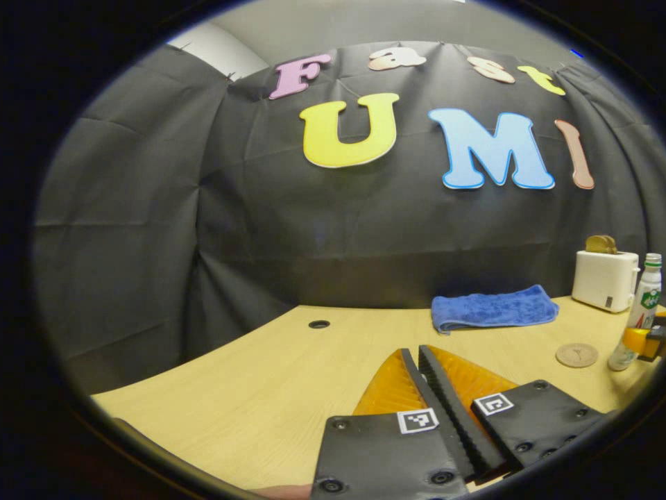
Q: What's the depth of the surface at <480, 127> in this frame? Roughly is fine. Answer in a sentence.
A: The camera sees the surface at <480, 127> at a depth of 47 centimetres.
Q: Depth check: which is nearer the camera, the surface at <186, 319> or the surface at <433, 356>? Answer in a sentence.
A: Out of the surface at <186, 319> and the surface at <433, 356>, closest to the camera is the surface at <433, 356>.
Q: What is the depth value of the surface at <420, 158>? Roughly is fine. Answer in a sentence.
A: The surface at <420, 158> sits 57 centimetres from the camera.
Q: What's the camera's distance to the surface at <501, 192>? Roughly is fine. Answer in a sentence.
A: The camera sees the surface at <501, 192> at a depth of 47 centimetres.
Q: Tell me if the surface at <185, 277> is nearer to the camera than 39 centimetres.
A: No
Q: For this image, determine the depth of the surface at <312, 294>. Roughly is fine. Answer in a sentence.
A: In this image, the depth of the surface at <312, 294> is roughly 72 centimetres.
Q: Checking: how far is the surface at <501, 192> from the surface at <420, 158>? Roughly is fine. Answer in a sentence.
A: The Euclidean distance from the surface at <501, 192> to the surface at <420, 158> measures 27 centimetres.
Q: What's the straight distance from the surface at <480, 127> over to the surface at <433, 356>? Roughly is fine. Answer in a sentence.
A: A straight line from the surface at <480, 127> to the surface at <433, 356> would be 74 centimetres long.
